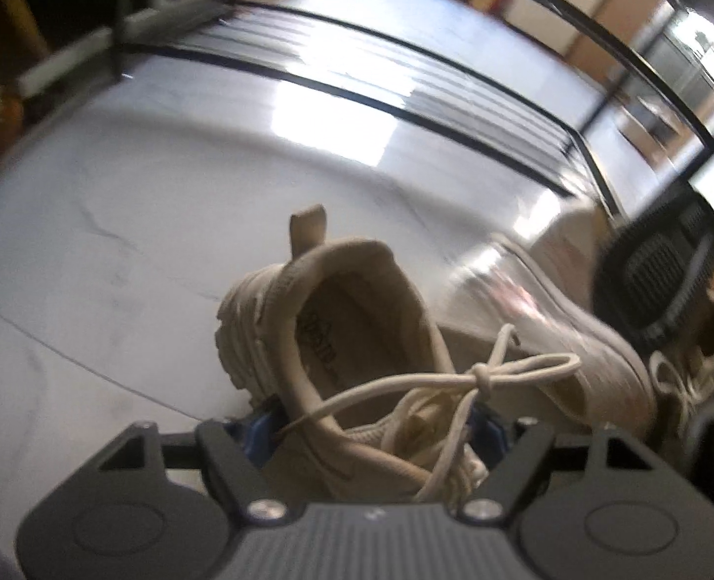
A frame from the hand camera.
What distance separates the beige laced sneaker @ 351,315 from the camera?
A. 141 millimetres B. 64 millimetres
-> A
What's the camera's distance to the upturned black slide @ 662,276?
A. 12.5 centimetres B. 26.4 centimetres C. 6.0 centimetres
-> B
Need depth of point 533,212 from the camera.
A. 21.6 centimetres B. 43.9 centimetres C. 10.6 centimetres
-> B
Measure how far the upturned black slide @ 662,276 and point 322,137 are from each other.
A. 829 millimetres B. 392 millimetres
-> B
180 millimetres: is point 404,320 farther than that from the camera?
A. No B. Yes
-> A
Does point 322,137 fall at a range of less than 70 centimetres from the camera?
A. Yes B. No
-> A
